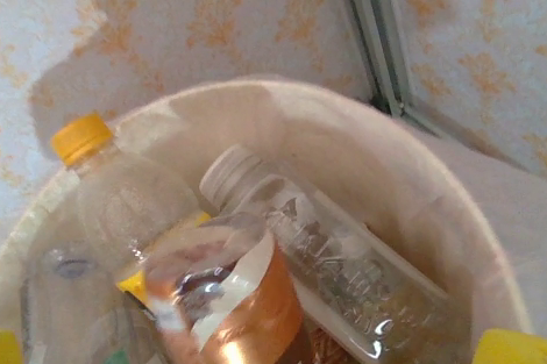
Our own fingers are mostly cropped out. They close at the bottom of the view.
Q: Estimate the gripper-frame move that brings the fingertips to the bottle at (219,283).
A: 10 mm to the left / 37 mm down / 67 mm forward.
